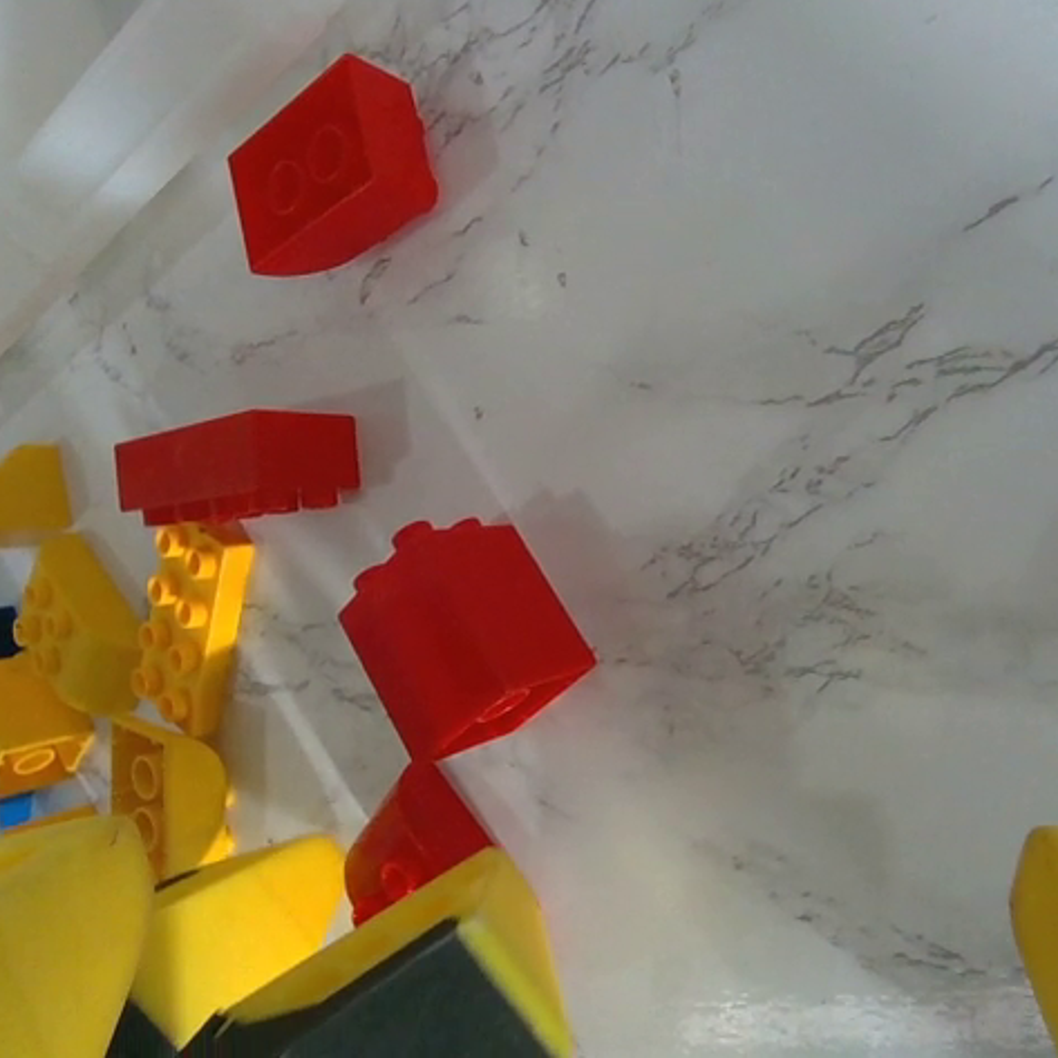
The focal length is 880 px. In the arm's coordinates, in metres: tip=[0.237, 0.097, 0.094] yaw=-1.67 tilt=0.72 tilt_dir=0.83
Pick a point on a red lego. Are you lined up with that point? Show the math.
Red lego: at (332, 175)
Going straight down, the gripper lands at: (846, 717)
Offset right in the image ≈ -0.110 m
Offset up in the image ≈ 0.115 m
Image right, in the arm's axes = (cos(yaw), sin(yaw)) = (cos(-1.67), sin(-1.67)) = (-0.099, -0.995)
Image up, in the arm's axes = (-sin(yaw), cos(yaw)) = (0.995, -0.099)
Move = offset right * image right + offset up * image up = -0.110 * (-0.099, -0.995) + 0.115 * (0.995, -0.099) = (0.125, 0.098) m
New position = tip + move = (0.237, 0.097) + (0.125, 0.098) = (0.362, 0.195) m
Distance to move = sqrt(0.125^2 + 0.098^2) = 0.159 m
Lined up (within 0.02 m)? 0.159 >= 0.02, so no
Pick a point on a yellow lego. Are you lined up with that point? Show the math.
Yellow lego: at (19, 504)
Going straight down, the gripper lands at: (846, 717)
Offset right in the image ≈ -0.286 m
Offset up in the image ≈ 0.040 m
Image right, in the arm's axes = (cos(yaw), sin(yaw)) = (cos(-1.67), sin(-1.67)) = (-0.099, -0.995)
Image up, in the arm's axes = (-sin(yaw), cos(yaw)) = (0.995, -0.099)
Move = offset right * image right + offset up * image up = -0.286 * (-0.099, -0.995) + 0.040 * (0.995, -0.099) = (0.068, 0.281) m
New position = tip + move = (0.237, 0.097) + (0.068, 0.281) = (0.305, 0.378) m
Distance to move = sqrt(0.068^2 + 0.281^2) = 0.289 m
Lined up (within 0.02 m)? 0.289 >= 0.02, so no
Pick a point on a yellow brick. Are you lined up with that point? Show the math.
Yellow brick: at (197, 589)
Going straight down, the gripper lands at: (846, 717)
Offset right in the image ≈ -0.188 m
Offset up in the image ≈ 0.014 m
Image right, in the arm's axes = (cos(yaw), sin(yaw)) = (cos(-1.67), sin(-1.67)) = (-0.099, -0.995)
Image up, in the arm's axes = (-sin(yaw), cos(yaw)) = (0.995, -0.099)
Move = offset right * image right + offset up * image up = -0.188 * (-0.099, -0.995) + 0.014 * (0.995, -0.099) = (0.033, 0.186) m
New position = tip + move = (0.237, 0.097) + (0.033, 0.186) = (0.270, 0.283) m
Distance to move = sqrt(0.033^2 + 0.186^2) = 0.189 m
Lined up (within 0.02 m)? 0.189 >= 0.02, so no
